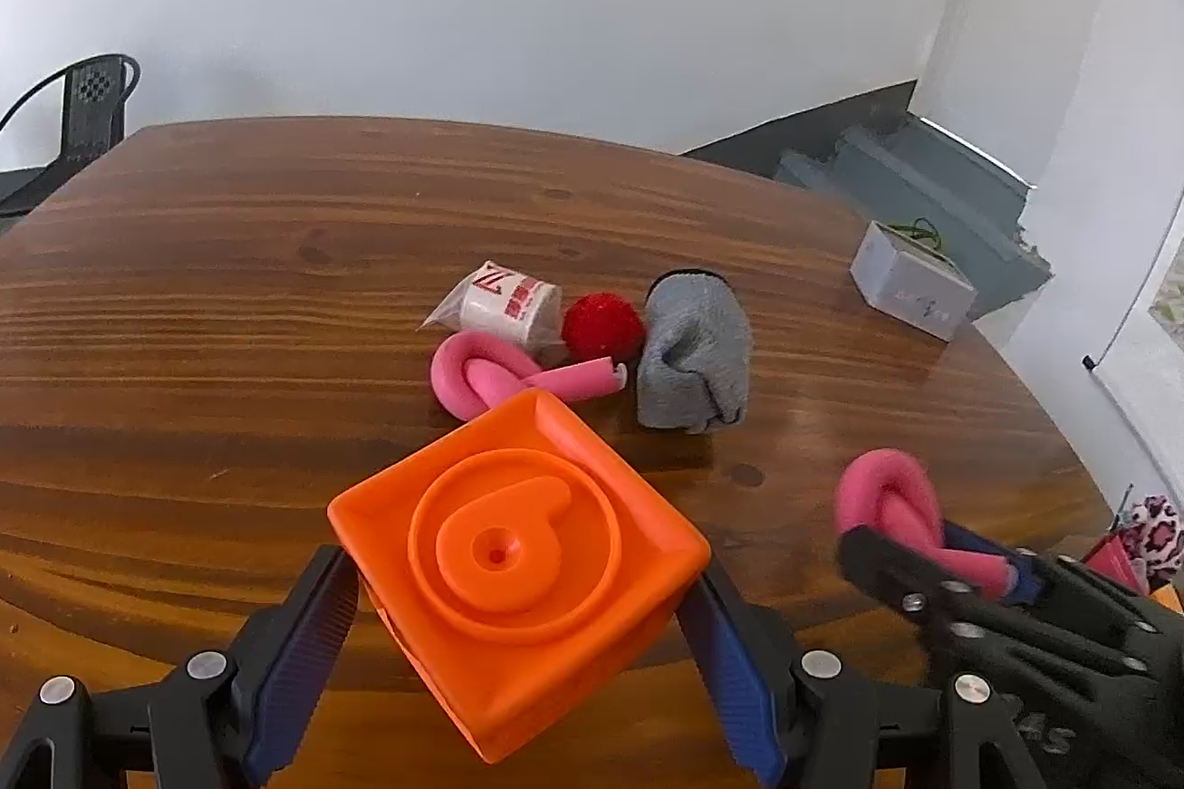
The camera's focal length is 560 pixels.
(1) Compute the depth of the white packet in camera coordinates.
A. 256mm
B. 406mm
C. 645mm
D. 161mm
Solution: A. 256mm
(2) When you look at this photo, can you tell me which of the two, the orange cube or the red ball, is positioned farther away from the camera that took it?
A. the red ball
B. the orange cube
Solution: A. the red ball
